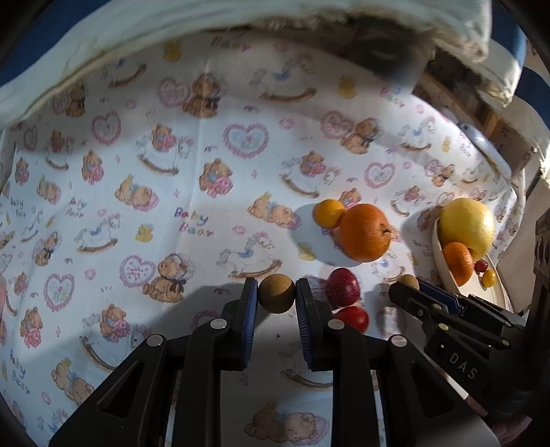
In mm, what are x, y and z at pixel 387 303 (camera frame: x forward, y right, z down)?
(153, 96, 63)

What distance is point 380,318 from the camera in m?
0.14

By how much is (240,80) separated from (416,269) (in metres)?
0.24

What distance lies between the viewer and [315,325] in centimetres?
7.4

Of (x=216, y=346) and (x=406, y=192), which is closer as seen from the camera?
(x=216, y=346)

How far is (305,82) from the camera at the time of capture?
0.12 meters

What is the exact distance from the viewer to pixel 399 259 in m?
0.19

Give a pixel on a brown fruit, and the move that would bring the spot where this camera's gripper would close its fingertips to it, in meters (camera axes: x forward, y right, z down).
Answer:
[277,293], offset (-0.022, 0.002, -0.001)

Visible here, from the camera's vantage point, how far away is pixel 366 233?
151mm

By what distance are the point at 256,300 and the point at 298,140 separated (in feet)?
0.41

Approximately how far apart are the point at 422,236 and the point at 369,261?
0.14 meters

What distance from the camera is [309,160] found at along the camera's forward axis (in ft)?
0.57

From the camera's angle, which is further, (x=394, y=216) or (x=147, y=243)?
(x=394, y=216)

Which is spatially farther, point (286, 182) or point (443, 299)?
point (286, 182)

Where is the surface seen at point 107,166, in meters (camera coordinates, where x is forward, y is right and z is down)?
(0.147, -0.158, -0.059)

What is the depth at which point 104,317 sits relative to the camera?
94 millimetres

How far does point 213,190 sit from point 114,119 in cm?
11.7

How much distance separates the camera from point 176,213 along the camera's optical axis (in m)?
0.17
